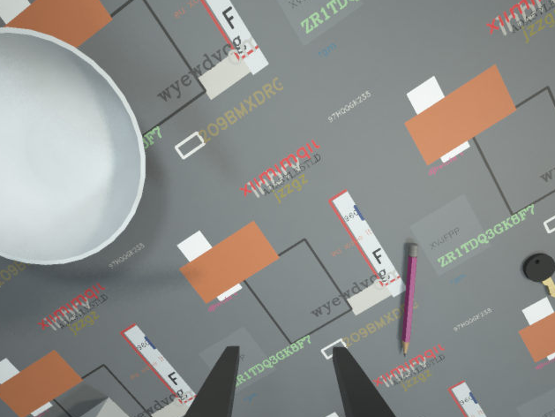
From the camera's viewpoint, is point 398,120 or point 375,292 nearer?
point 398,120

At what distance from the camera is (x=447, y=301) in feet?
0.906

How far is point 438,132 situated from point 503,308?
0.558 feet

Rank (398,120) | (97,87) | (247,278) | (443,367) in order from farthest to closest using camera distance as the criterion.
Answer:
(443,367)
(247,278)
(398,120)
(97,87)

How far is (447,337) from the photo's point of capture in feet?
0.932

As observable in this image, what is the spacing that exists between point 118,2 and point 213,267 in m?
0.210

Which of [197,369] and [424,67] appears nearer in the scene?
[424,67]

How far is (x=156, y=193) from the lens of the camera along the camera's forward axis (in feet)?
0.824

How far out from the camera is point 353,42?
228 millimetres

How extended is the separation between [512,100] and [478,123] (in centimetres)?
2.9

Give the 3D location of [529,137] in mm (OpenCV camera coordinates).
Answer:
(198, -56, 245)

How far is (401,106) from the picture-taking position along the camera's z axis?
0.239 metres

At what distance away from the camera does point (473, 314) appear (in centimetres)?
27.9

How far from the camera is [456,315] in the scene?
0.279 meters

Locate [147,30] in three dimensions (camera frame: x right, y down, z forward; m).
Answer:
(-0.094, -0.129, 0.225)

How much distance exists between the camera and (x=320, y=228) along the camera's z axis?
26.0cm

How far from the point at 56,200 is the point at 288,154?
0.188 m
